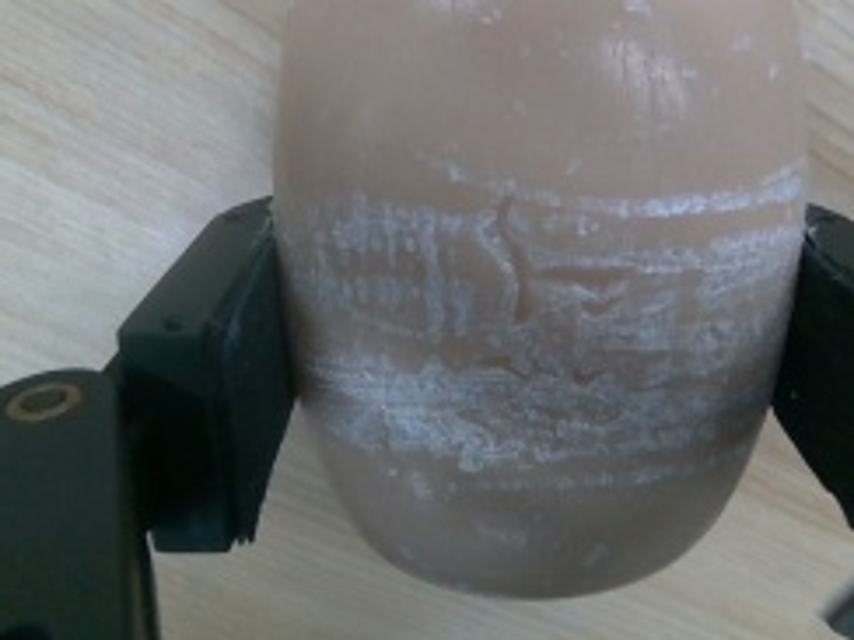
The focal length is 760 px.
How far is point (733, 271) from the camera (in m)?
0.074
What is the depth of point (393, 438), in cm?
7.8
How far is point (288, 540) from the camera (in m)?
0.133
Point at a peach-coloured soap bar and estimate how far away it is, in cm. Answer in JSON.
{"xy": [540, 166], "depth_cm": 6.7}
